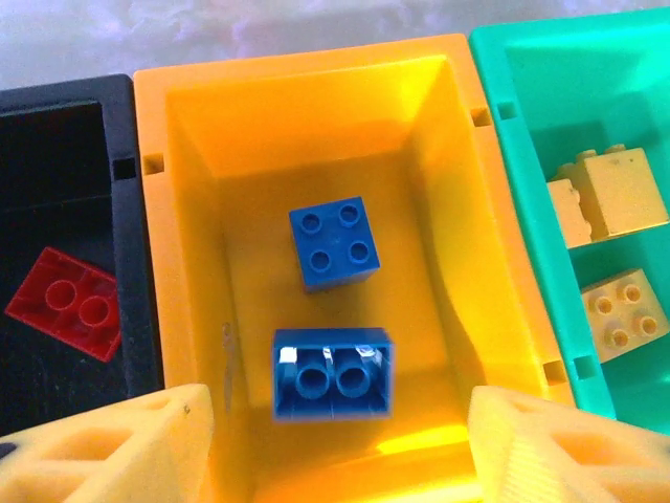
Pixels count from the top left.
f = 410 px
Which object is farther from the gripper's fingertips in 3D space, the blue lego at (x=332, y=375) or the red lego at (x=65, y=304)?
the red lego
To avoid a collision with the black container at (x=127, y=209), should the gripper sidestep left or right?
right
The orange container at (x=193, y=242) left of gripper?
yes
